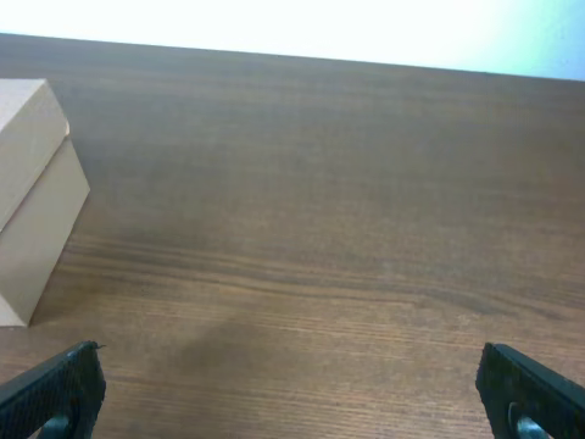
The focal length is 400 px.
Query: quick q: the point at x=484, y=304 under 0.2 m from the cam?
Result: No
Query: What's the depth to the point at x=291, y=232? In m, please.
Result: Approximately 0.32 m
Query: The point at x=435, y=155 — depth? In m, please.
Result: Approximately 0.41 m
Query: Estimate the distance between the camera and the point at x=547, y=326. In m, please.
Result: Approximately 0.27 m
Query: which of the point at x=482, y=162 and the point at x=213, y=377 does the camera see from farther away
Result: The point at x=482, y=162
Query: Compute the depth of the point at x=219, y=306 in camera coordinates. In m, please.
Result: Approximately 0.27 m
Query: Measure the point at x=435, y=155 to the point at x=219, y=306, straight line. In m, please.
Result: Approximately 0.28 m
